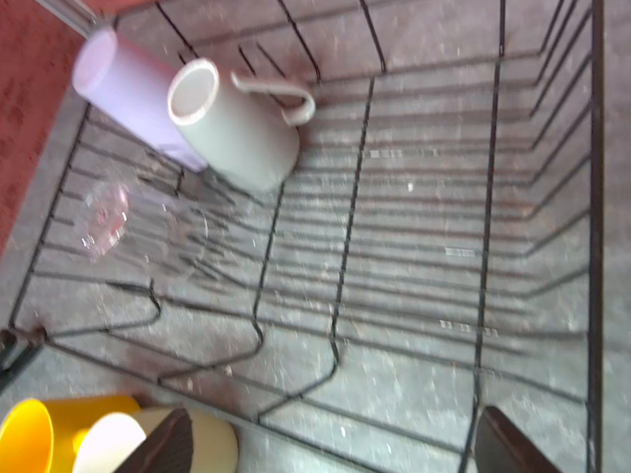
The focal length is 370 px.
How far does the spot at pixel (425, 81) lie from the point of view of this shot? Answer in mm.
About 346 millimeters.
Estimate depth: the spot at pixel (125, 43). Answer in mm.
The depth is 318 millimeters.
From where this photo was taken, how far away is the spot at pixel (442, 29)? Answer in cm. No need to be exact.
Looks like 35 centimeters.
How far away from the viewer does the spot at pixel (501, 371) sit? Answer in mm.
Somewhere near 262 millimeters.
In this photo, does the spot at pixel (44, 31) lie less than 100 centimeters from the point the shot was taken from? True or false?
true
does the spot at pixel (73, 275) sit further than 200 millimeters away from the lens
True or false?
true
